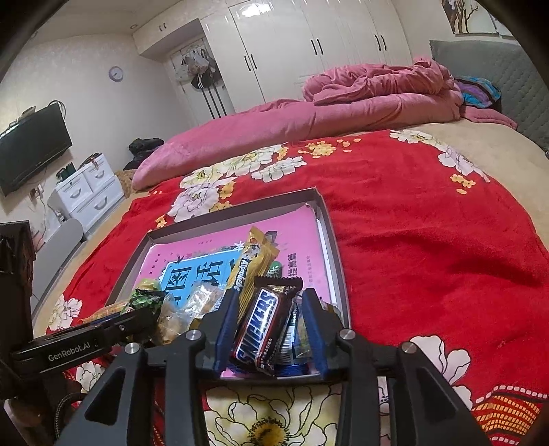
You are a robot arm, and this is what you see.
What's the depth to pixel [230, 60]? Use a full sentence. Looking through the camera, pixel [230, 60] is about 1.805m away.
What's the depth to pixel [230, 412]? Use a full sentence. Looking through the camera, pixel [230, 412] is about 0.123m away.
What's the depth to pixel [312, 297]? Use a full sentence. Looking through the camera, pixel [312, 297] is about 0.111m away.
